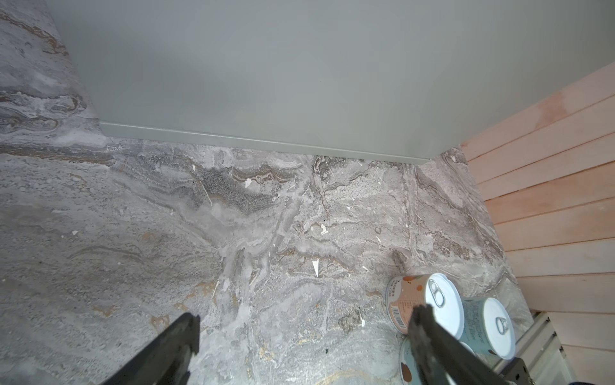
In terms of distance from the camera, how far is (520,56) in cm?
22.2

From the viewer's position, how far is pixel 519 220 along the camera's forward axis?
1.850ft

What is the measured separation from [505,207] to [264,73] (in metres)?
0.724

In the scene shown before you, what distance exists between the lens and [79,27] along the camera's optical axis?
0.425 ft

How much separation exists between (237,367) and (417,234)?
342 millimetres

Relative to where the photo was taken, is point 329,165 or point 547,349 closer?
point 329,165

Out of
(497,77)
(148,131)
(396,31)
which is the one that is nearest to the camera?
(396,31)

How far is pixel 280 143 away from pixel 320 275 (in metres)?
0.168

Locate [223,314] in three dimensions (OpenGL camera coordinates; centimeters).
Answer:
(-7.6, -10.7, -21.3)

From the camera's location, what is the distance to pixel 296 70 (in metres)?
0.187

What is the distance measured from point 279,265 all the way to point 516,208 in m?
0.675

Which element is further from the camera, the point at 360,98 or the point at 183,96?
the point at 360,98

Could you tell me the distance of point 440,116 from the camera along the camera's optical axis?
0.989 ft

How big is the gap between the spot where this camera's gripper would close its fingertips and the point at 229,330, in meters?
0.153

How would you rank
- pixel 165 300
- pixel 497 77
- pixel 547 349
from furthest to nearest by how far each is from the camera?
pixel 547 349
pixel 497 77
pixel 165 300

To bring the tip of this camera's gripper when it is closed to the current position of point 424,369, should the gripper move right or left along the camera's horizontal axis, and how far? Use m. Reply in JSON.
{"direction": "right", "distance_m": 0.048}

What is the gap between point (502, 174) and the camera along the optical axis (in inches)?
23.25

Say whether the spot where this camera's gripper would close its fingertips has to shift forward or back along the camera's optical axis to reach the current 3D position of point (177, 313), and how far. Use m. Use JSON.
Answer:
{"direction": "forward", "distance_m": 0.102}

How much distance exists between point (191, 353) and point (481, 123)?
0.455 m

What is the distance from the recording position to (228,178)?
25.9cm

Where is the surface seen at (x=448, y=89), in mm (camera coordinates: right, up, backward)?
(170, 118, -248)

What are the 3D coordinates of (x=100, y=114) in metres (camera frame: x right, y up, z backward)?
(-0.177, 0.069, -0.191)

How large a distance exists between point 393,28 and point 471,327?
377mm

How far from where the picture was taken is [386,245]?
0.347m

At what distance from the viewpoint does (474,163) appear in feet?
2.106

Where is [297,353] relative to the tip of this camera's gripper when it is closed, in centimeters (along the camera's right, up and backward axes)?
(-0.3, -10.5, -13.9)

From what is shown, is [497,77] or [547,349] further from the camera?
[547,349]
